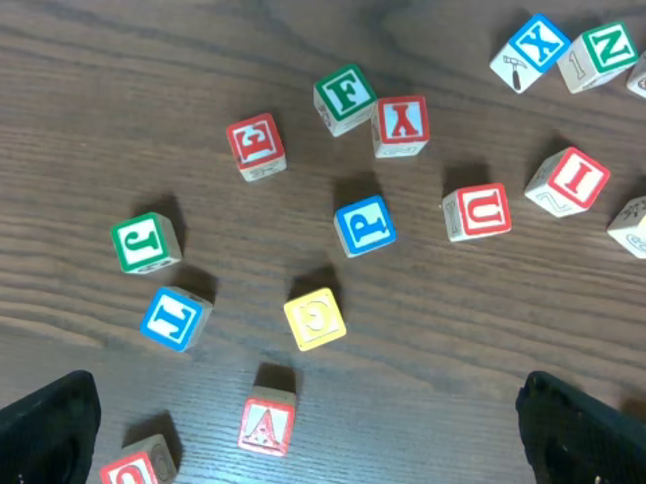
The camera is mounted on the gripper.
1. To push the red-framed cube seen at x=252, y=135 closer to the green-lettered cube seen at x=144, y=234, which way in the camera image should the gripper shove it, right or left?
A. left B. right
A
2. Would a block dropped immediately to the image-left of the green-lettered cube seen at x=144, y=234 crowd the space between the green-lettered cube seen at x=144, y=234 and the red-framed cube seen at x=252, y=135?
A. yes B. no
B
3. Which is safer from a crop that removes the bottom part of the photo, the yellow cube seen at x=318, y=327 or the red-framed cube seen at x=252, y=135?
A. the red-framed cube B. the yellow cube
A
4. If this image were a map with north pointing up, which of the yellow cube seen at x=318, y=327 or the green-lettered cube seen at x=144, y=234 would lie further north?
A. the green-lettered cube B. the yellow cube
A
